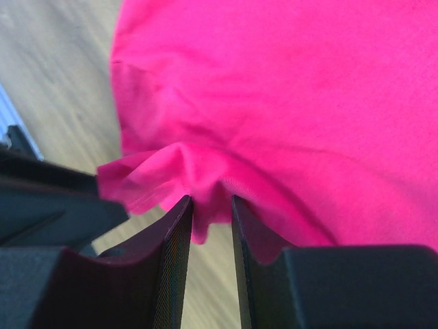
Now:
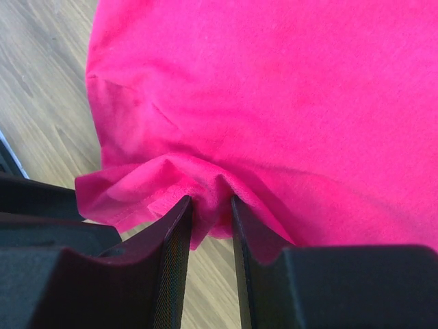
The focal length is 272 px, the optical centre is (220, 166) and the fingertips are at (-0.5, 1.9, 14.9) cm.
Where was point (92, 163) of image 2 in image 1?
[110, 147]
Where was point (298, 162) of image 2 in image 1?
[315, 141]
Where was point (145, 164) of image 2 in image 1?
[160, 152]
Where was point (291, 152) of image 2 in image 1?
[308, 132]
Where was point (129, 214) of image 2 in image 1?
[148, 197]
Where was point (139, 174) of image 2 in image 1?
[155, 160]
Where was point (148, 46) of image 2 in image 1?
[173, 33]
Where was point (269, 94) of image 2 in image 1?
[289, 78]
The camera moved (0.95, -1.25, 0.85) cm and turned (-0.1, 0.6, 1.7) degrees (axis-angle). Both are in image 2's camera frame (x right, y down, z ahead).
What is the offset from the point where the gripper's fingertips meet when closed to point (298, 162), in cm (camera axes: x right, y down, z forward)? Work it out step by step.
Match in image 1: (315, 141)
Lens distortion: small
Corrected for the turn = (315, 141) rotated by (0.1, -0.6, -1.7) degrees = (311, 138)
Shift in y = 138 - 162 = -24 px
Pixels from centre = 138 - 166 = -28 px
Depth = (focal length * move down - pixels from centre * move ahead) / shift = (272 * (-1.25) - (-28) * 0.85) / (-24) = (-340 - (-23.8)) / (-24) = -316.2 / (-24) = 13.2 cm
Right of the camera = (x - centre x) * depth / focal length = (298 - 220) * 13.2 / 272 = 3.8 cm
Down from the camera = (y - centre y) * depth / focal length = (162 - 166) * 13.2 / 272 = -0.2 cm
From the fingertips = (right, down, depth) - fingertips = (3.8, -0.2, 13.2) - (-0.5, 1.9, 14.9) = (4.3, -2.1, -1.7) cm
Would closing now pinch that exact spot? no
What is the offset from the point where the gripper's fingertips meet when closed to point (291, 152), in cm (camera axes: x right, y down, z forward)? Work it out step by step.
Match in image 1: (308, 132)
Lens distortion: small
Corrected for the turn = (308, 132) rotated by (0.1, -0.6, -1.7) degrees = (304, 129)
Shift in y = 129 - 152 = -23 px
Pixels from centre = 129 - 166 = -37 px
Depth = (focal length * move down - pixels from centre * move ahead) / shift = (272 * (-1.25) - (-37) * 0.85) / (-23) = (-340 - (-31.45)) / (-23) = -308.55 / (-23) = 13.4 cm
Right of the camera = (x - centre x) * depth / focal length = (291 - 220) * 13.4 / 272 = 3.5 cm
Down from the camera = (y - centre y) * depth / focal length = (152 - 166) * 13.4 / 272 = -0.7 cm
From the fingertips = (right, down, depth) - fingertips = (3.5, -0.7, 13.4) - (-0.5, 1.9, 14.9) = (4.0, -2.6, -1.5) cm
Would closing now pinch that exact spot? no
